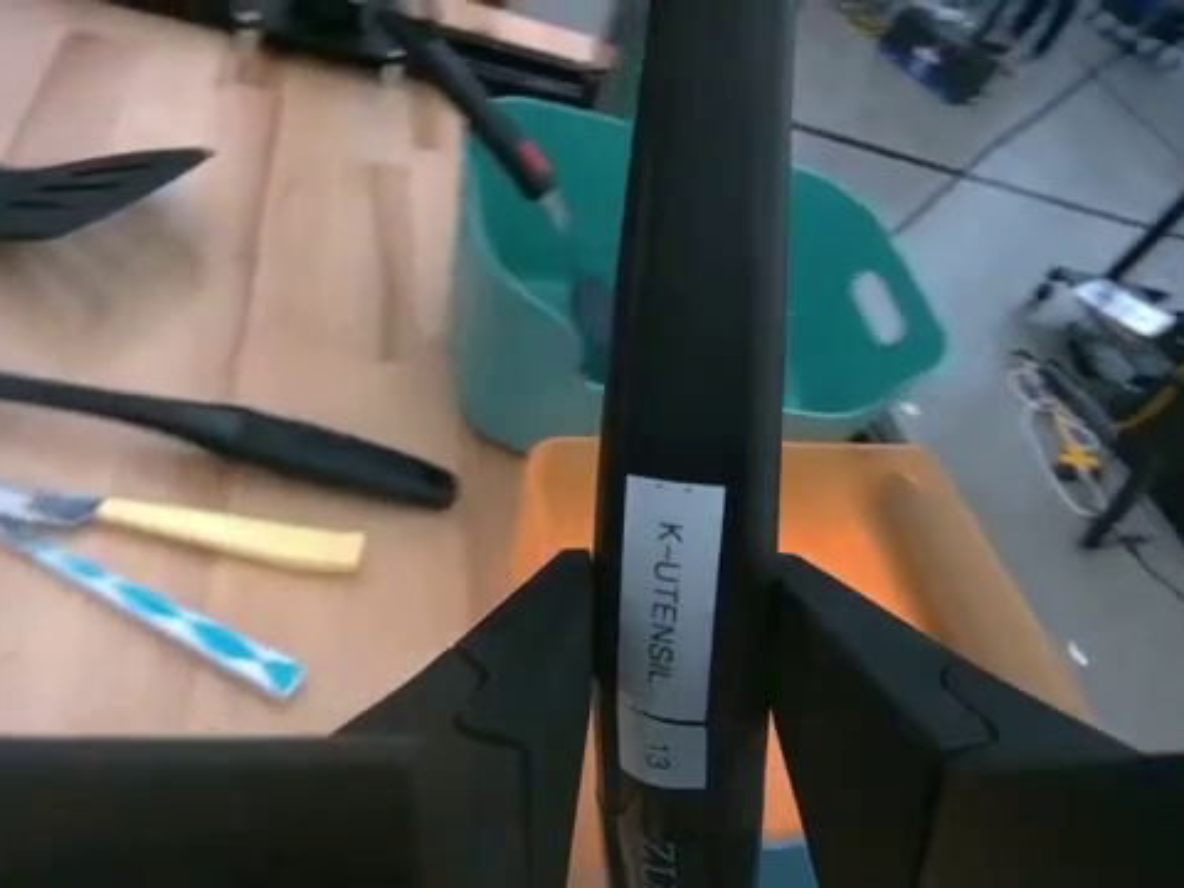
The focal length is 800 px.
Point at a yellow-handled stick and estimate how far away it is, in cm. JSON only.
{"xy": [292, 546], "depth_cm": 35.5}
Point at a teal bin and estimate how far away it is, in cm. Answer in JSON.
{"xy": [862, 324], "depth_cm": 51.7}
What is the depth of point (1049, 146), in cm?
410.5
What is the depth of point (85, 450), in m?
0.359
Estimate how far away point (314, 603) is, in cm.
35.2
